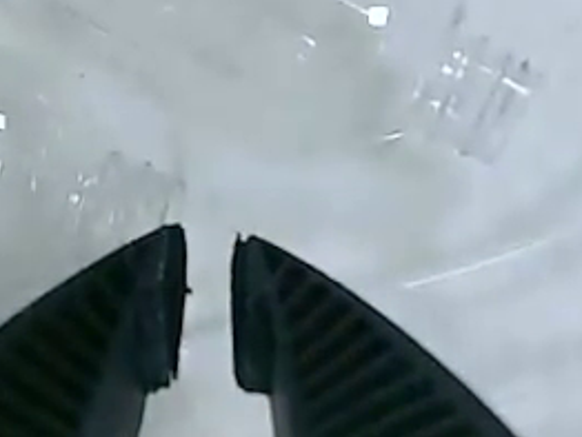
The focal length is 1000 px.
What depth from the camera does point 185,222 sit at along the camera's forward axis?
181mm

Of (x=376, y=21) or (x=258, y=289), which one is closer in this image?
(x=258, y=289)

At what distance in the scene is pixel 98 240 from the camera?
0.580 feet

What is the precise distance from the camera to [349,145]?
0.186 metres

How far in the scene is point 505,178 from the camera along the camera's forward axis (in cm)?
18.5

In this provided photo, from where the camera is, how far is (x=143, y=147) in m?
0.185

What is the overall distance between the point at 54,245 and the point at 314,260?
1.81 inches

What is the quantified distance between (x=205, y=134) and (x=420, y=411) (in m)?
0.094

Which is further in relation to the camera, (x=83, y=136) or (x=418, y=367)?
(x=83, y=136)

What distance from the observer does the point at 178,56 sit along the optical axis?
192mm

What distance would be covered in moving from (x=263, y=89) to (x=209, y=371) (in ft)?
0.178

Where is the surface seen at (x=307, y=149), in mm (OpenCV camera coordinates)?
(3, -13, 186)

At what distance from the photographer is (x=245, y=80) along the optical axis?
0.626 ft

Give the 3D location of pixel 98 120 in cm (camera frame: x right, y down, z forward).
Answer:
(-3.6, -1.8, 18.7)

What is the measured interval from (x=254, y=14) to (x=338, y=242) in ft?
0.164

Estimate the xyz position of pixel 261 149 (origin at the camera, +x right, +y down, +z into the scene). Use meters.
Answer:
(-0.006, -0.013, 0.185)

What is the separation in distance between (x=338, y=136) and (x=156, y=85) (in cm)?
3.6

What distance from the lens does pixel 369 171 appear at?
18.5 cm

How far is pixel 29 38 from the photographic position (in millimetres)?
193

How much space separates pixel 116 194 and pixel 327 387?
0.272 ft
